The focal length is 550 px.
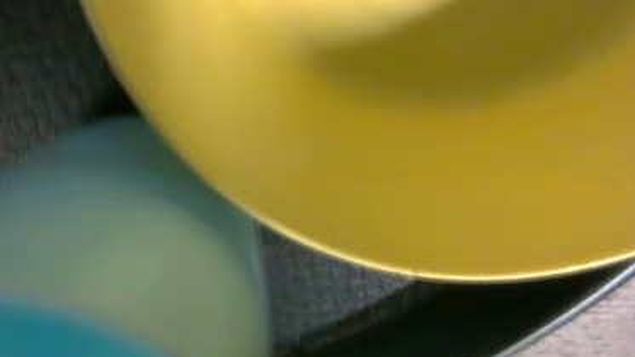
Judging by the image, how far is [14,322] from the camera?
0.115 meters

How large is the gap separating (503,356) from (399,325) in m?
0.030

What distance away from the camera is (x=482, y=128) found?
0.117 meters

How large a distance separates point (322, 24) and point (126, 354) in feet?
0.283

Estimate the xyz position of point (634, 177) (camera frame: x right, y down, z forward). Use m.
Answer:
(0.054, 0.000, 0.100)

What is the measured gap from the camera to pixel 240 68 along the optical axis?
10.3cm

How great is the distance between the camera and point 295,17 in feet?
0.379

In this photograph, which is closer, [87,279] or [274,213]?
[87,279]

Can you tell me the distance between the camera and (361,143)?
11.2 centimetres

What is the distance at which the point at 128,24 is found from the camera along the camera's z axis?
8.1 centimetres

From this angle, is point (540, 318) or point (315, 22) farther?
point (540, 318)

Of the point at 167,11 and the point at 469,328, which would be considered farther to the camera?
the point at 469,328

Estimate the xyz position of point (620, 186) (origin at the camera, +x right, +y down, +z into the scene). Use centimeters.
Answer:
(5.2, 0.1, 10.0)

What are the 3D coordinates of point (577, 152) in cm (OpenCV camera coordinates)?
(4.8, -0.5, 10.7)

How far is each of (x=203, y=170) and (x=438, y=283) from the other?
9.8 centimetres

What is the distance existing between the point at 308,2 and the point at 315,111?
23 mm

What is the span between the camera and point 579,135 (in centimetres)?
10.9

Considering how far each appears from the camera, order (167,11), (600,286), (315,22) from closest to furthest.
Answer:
(167,11) < (315,22) < (600,286)

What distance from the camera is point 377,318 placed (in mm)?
170

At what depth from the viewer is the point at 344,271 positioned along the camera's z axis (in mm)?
160

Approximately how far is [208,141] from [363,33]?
49 mm

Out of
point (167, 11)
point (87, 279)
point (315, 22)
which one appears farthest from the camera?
point (315, 22)

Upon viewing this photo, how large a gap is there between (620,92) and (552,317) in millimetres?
74
